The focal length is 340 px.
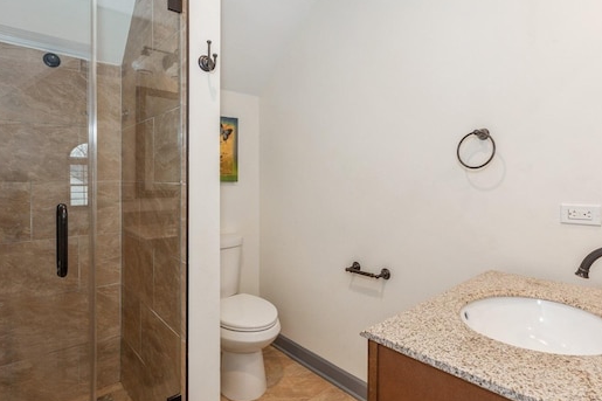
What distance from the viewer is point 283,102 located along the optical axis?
2412mm

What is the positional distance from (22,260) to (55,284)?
0.20 meters

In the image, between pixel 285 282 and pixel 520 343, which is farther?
pixel 285 282

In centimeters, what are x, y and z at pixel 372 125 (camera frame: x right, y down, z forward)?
(40, -42, 184)

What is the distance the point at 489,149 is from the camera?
1395mm

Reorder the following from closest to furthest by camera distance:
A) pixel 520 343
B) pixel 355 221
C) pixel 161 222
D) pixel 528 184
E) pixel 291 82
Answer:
1. pixel 520 343
2. pixel 528 184
3. pixel 161 222
4. pixel 355 221
5. pixel 291 82

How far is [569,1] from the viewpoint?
1155 mm

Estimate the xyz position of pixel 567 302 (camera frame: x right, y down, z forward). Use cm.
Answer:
(84, 32, 102)

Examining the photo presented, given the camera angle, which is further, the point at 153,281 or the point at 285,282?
the point at 285,282

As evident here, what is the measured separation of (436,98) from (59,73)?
1942mm

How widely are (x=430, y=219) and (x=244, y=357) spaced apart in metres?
1.31

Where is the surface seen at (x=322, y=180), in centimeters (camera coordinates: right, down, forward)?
(14, -13, 216)

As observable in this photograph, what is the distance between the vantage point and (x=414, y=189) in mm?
1668

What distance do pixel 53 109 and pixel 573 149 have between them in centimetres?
241

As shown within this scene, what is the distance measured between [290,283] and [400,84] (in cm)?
154

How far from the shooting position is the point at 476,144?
4.71ft

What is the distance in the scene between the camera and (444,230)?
5.11 ft

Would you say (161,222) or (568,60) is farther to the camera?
(161,222)

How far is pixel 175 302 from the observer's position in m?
1.49

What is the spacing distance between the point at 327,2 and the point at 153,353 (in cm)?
219

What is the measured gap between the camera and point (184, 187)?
4.65 ft

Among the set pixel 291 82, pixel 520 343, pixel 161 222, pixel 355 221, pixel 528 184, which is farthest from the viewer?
pixel 291 82

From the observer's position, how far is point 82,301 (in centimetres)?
197
